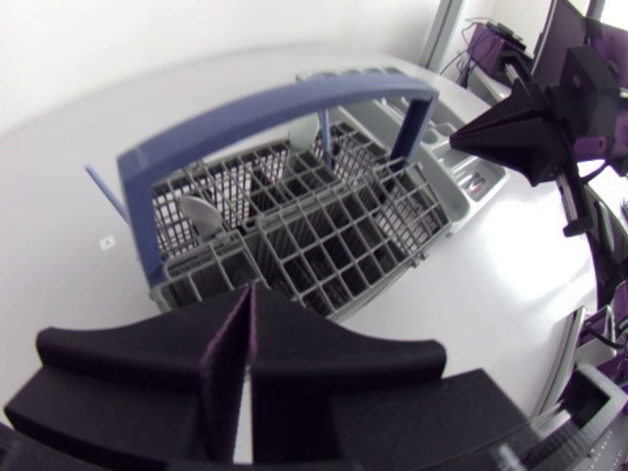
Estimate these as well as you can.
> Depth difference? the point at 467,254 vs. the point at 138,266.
The point at 467,254 is 4.5 inches farther back.
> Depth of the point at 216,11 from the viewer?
Maybe 18.8 inches.
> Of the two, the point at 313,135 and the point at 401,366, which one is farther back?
The point at 313,135 is further.
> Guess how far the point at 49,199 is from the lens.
The depth is 10.9 inches.
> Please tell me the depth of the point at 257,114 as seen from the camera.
4.1 inches or so.
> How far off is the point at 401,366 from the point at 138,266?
Estimated: 11.9 inches.
